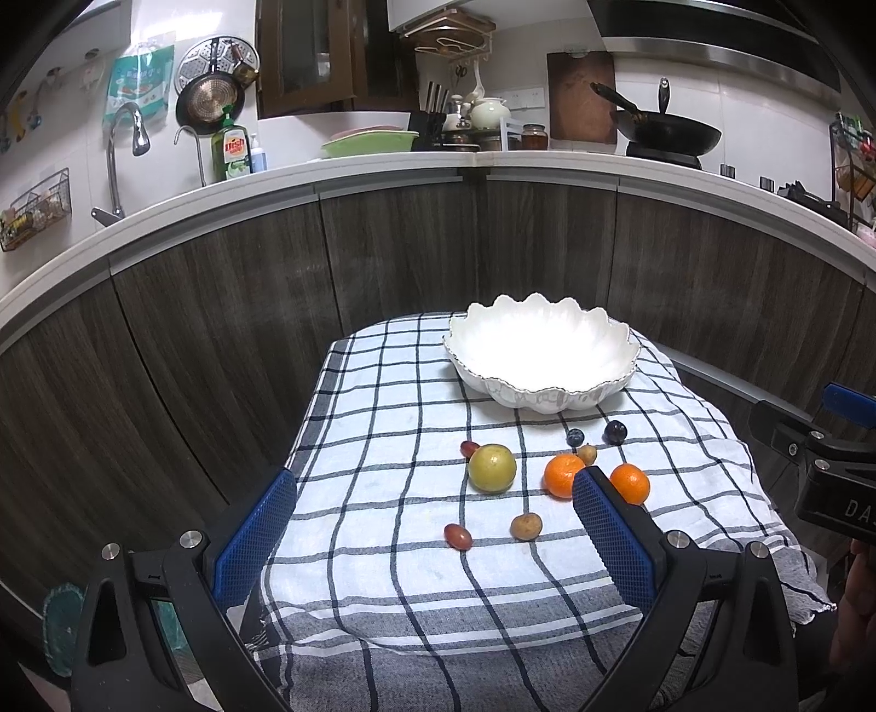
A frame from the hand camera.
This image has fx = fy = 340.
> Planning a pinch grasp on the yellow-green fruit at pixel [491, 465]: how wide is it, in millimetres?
47
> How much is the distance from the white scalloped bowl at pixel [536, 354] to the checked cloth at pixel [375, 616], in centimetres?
43.9
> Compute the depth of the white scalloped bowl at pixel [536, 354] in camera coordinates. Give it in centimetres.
52.7
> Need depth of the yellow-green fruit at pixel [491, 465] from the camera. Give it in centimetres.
30.8
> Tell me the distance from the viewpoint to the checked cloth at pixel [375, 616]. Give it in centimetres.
21.5
